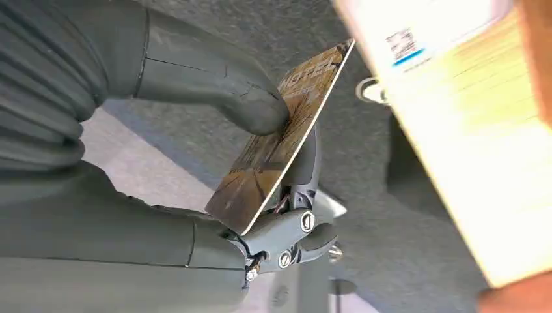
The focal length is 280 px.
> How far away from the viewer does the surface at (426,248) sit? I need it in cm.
175.9 centimeters
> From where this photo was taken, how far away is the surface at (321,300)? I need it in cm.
117.0 centimeters
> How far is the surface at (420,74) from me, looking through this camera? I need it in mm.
229 millimeters
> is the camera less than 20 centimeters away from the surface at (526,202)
Nope
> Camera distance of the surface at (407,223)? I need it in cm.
160.3 centimeters
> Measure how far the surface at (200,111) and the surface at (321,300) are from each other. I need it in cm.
94.0 centimeters
